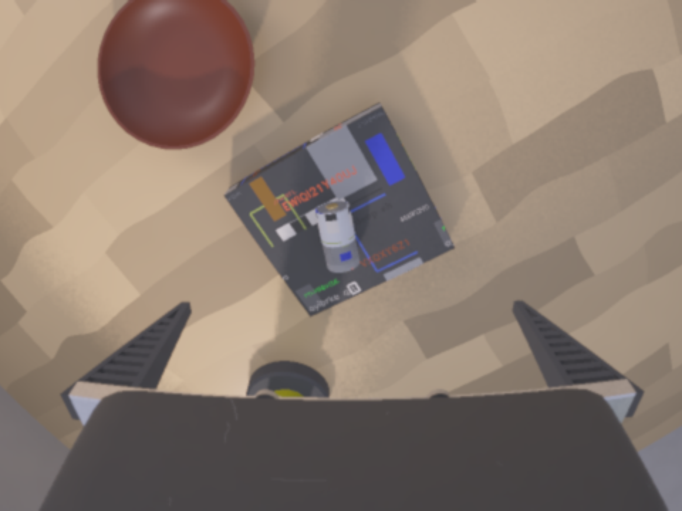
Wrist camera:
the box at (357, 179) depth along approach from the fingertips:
0.213 m
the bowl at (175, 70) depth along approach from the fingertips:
0.227 m
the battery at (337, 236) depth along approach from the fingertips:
0.188 m
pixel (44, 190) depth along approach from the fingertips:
0.232 m
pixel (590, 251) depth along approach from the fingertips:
0.239 m
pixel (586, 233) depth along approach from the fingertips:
0.239 m
